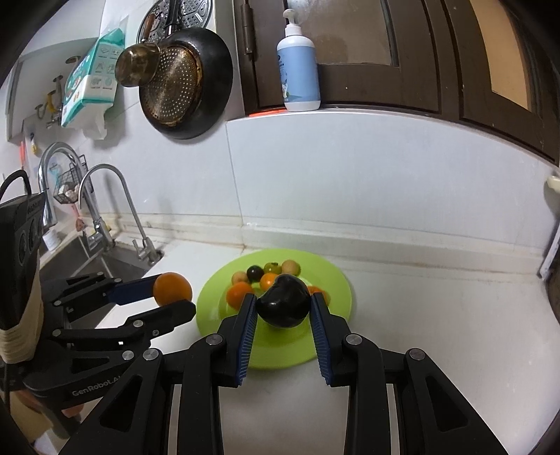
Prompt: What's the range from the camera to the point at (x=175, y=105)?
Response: Its depth is about 0.275 meters.

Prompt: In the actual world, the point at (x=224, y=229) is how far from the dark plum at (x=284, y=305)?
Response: About 0.344 meters.

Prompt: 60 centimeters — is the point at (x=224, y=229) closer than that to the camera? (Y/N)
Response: Y.

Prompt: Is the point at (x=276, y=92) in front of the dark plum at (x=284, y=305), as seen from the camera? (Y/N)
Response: N.

